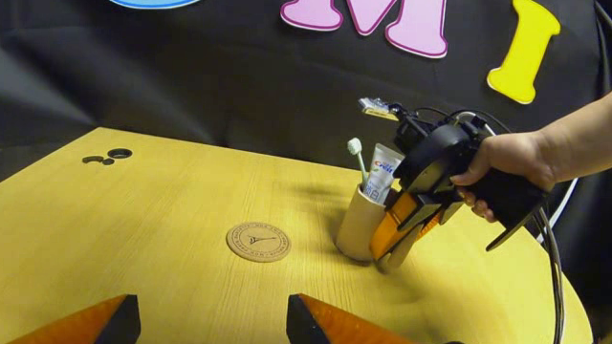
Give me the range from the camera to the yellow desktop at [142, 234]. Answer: About 13.7 in from the camera.
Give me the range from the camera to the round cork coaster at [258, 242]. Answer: About 15.9 in from the camera.
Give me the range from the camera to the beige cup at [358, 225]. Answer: About 15.9 in from the camera.
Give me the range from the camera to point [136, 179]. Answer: About 18.5 in from the camera.
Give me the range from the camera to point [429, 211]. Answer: About 13.5 in from the camera.
